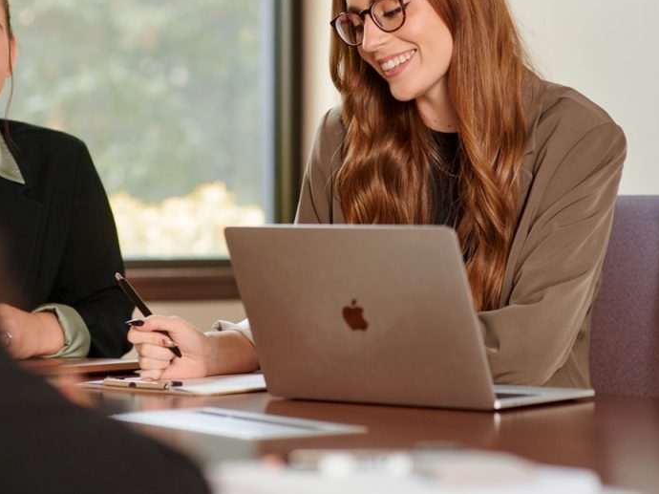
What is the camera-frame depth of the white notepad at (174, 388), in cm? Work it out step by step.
Edge pixels: (86, 387), (265, 382)
Real size across the view ≈ 24.5 cm
Apparent size = √((265 − 86)² + (387 − 382)²) = 179 px
Focal length ≈ 2140 px
Depth = focal length × real size ÷ apparent size = 2140 × 24.5 ÷ 179 = 292.9 cm
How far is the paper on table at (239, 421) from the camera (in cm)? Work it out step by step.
Edge pixels: (114, 417), (365, 431)
Real size across the view ≈ 30.2 cm
Apparent size = √((365 − 114)² + (431 − 417)²) = 251 px
Depth = focal length × real size ÷ apparent size = 2140 × 30.2 ÷ 251 = 257.5 cm
